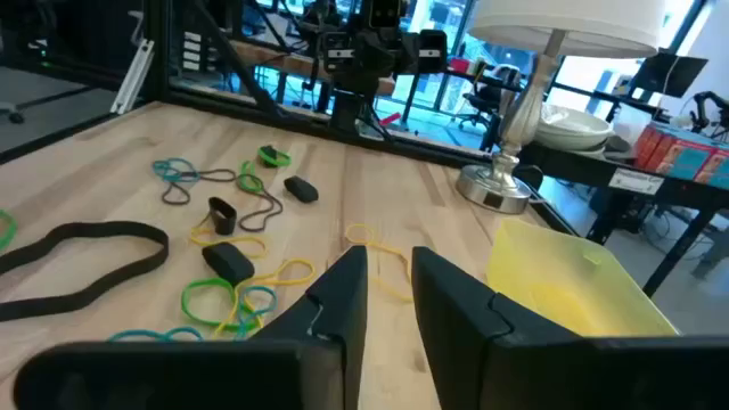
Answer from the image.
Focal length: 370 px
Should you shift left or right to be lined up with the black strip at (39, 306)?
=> Left
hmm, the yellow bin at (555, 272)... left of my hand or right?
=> Right
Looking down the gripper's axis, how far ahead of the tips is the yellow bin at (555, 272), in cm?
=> 28.4 centimetres
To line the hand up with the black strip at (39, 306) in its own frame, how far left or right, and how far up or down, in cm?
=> Left by 23.4 centimetres and down by 10.0 centimetres
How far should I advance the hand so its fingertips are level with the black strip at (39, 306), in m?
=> 0.116 metres
